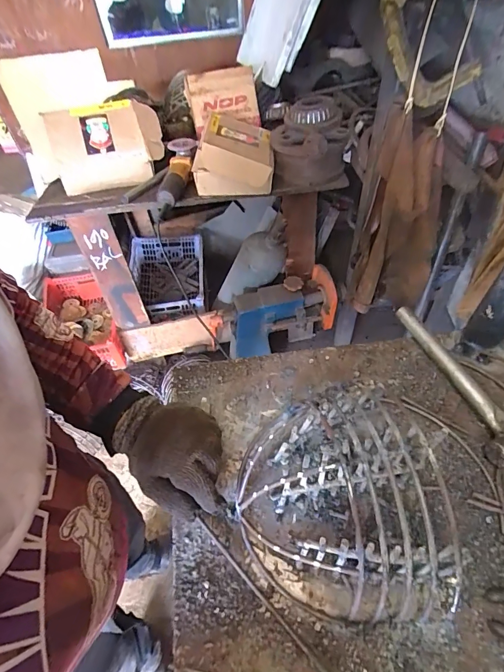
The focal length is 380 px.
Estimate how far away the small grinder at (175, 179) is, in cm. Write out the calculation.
Opposite edges: (181, 137), (163, 219)
True size ≈ 23.8 cm
Size in the image = sqrt((181 - 163)^2 + (219 - 137)^2) = 84 px
Depth = focal length * true size / size in the image = 380 * 23.8 / 84 = 107.7 cm
